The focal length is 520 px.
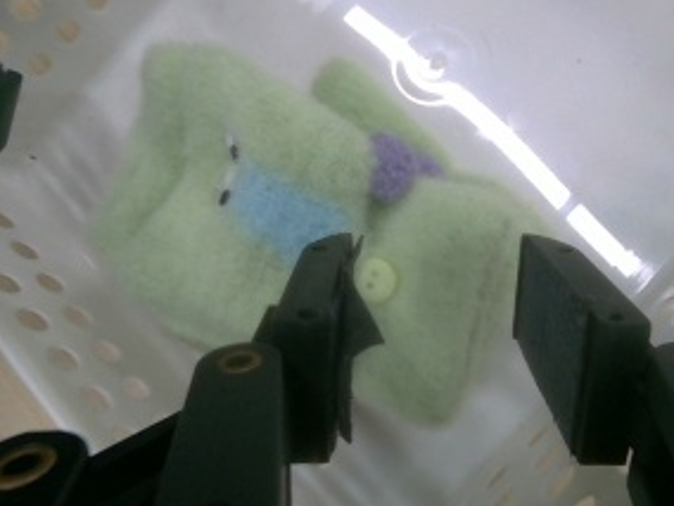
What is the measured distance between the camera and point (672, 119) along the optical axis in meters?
0.146

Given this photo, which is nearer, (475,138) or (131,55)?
(475,138)

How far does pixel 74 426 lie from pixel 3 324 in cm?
3.7

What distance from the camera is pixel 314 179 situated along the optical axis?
12.1cm

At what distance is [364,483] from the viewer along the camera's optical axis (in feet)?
0.537

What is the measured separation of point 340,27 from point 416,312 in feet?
0.353

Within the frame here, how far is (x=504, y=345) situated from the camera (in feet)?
0.507

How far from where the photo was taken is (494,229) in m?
0.120

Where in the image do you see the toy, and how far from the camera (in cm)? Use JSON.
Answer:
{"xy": [243, 210], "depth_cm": 12.5}

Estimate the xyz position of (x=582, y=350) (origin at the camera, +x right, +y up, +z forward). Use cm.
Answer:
(3.5, -1.4, 7.0)

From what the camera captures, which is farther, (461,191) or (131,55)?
(131,55)

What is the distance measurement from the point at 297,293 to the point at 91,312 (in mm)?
125

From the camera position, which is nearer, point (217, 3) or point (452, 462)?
point (452, 462)

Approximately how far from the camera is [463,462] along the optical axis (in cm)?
15.5

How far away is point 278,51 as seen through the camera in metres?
0.184

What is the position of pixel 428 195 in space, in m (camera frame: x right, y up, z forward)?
(0.023, 0.014, 0.128)

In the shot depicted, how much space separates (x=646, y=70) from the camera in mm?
149

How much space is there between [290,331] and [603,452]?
0.160ft
